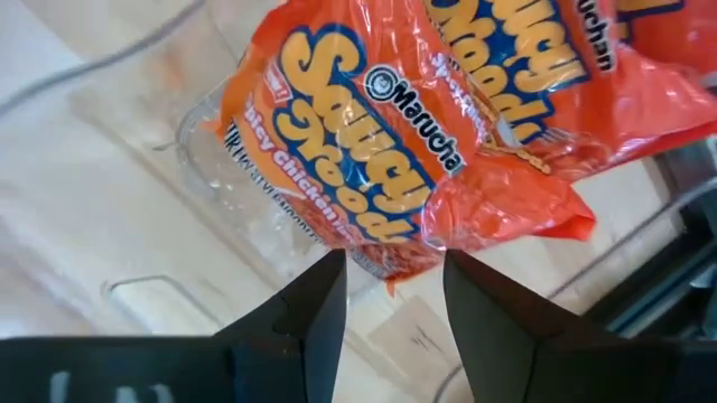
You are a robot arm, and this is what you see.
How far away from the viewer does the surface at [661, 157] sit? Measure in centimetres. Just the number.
23.8
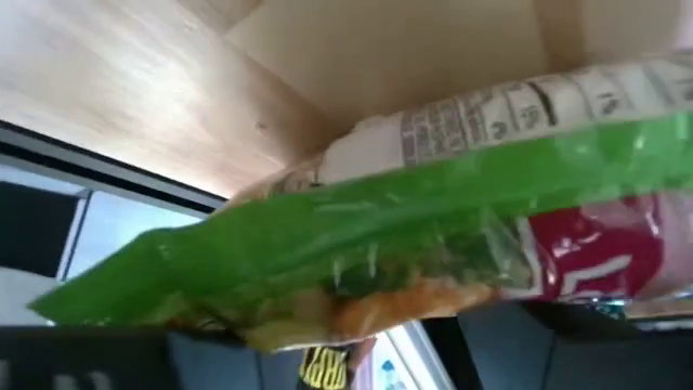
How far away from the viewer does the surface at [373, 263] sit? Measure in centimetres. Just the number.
6.6
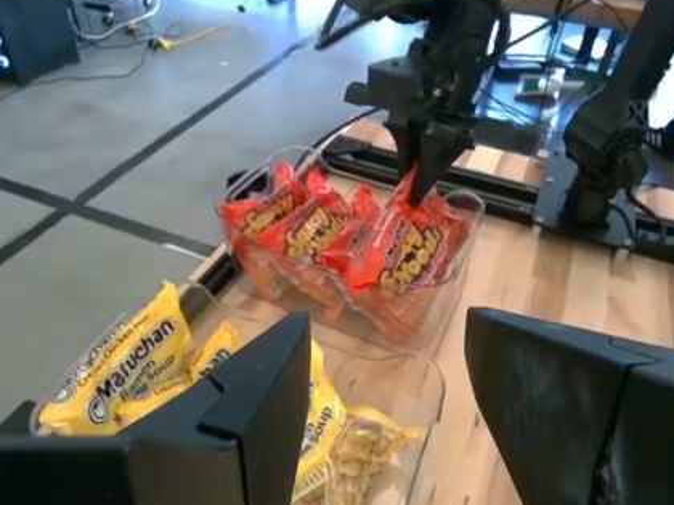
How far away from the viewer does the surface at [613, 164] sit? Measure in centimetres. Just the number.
60.8
